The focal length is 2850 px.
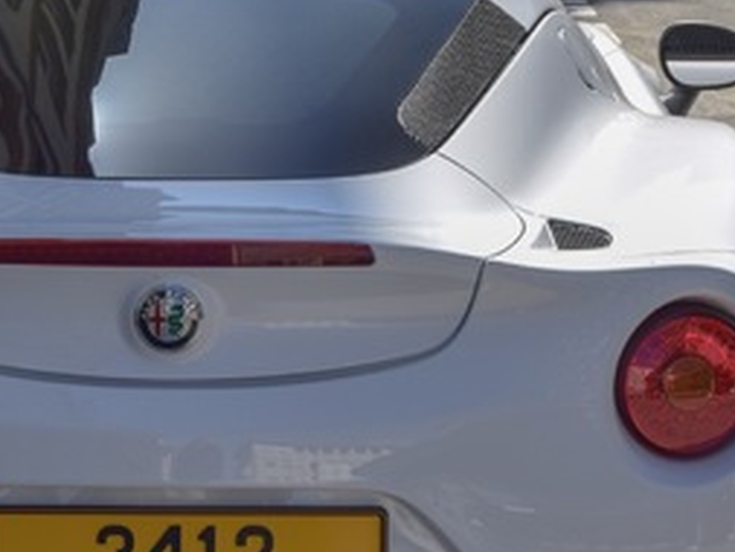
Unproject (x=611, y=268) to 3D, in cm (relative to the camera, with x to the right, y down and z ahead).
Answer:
(33, -1, 388)

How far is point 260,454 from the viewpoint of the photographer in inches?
147

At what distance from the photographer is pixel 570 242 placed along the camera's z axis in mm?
3953

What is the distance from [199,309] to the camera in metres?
3.78

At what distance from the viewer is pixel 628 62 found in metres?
5.82

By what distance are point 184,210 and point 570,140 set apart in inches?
31.8

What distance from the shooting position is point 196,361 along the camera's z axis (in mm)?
3785

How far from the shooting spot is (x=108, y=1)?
4751mm

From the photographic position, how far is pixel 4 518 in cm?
376

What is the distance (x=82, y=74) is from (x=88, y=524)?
0.98m

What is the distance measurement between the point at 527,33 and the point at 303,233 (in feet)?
3.53

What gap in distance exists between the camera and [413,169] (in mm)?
4169

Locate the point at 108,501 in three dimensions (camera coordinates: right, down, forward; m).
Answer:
(-0.34, 0.30, 3.75)

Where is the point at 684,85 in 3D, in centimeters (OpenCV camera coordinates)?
(62, -38, 566)

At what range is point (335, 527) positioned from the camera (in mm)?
3767

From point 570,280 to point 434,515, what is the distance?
368 millimetres
